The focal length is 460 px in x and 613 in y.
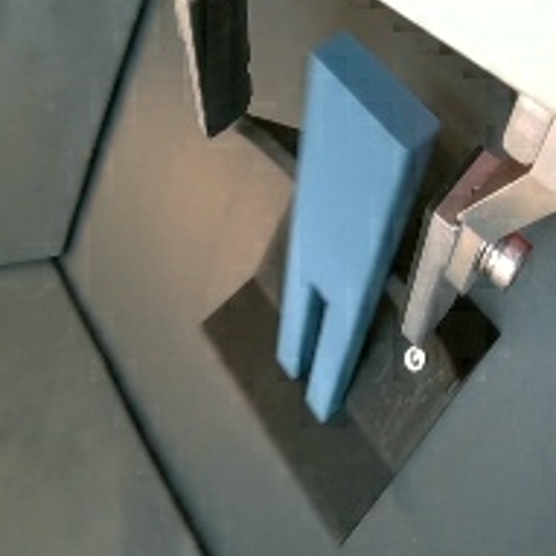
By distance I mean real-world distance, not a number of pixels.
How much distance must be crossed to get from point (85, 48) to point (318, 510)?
0.29 metres

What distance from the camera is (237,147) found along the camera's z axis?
0.29 metres

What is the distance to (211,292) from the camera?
0.31m

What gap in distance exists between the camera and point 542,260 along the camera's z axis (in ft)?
0.64

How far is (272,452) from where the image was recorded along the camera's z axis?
0.29 metres

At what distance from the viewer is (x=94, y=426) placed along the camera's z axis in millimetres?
360

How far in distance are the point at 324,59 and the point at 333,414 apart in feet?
0.51

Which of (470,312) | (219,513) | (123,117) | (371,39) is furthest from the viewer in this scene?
(123,117)

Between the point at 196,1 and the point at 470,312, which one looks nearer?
the point at 196,1

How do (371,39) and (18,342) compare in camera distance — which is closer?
(371,39)

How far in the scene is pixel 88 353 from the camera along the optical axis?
0.38 metres

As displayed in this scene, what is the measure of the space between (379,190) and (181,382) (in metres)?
0.24

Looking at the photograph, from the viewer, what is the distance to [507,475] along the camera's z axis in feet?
0.68

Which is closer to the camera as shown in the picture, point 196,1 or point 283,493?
point 196,1

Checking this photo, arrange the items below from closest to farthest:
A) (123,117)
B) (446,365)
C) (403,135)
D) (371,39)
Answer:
(403,135) < (446,365) < (371,39) < (123,117)

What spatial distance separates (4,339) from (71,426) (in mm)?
92

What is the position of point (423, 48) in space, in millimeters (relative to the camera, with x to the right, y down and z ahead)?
(71, -84, 220)

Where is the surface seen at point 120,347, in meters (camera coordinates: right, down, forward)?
(-0.129, 0.043, 0.375)

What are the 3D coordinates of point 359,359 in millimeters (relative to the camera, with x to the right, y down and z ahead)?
(44, 33, 243)

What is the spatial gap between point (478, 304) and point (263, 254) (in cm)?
12.9

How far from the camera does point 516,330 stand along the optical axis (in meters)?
0.20

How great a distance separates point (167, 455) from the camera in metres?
0.35

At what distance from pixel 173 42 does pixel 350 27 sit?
137 millimetres
